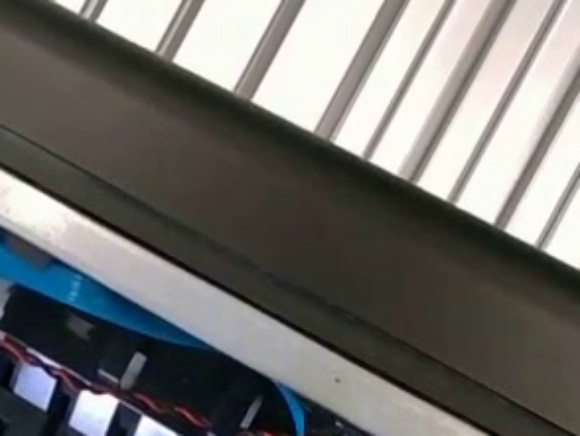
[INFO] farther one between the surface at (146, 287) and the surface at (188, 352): The surface at (188, 352).
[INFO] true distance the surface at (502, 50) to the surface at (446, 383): 226 mm.
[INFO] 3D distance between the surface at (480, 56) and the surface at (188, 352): 195 mm.
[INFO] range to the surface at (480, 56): 343 mm.
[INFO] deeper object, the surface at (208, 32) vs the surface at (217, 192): The surface at (208, 32).
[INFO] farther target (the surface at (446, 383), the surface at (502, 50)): The surface at (502, 50).
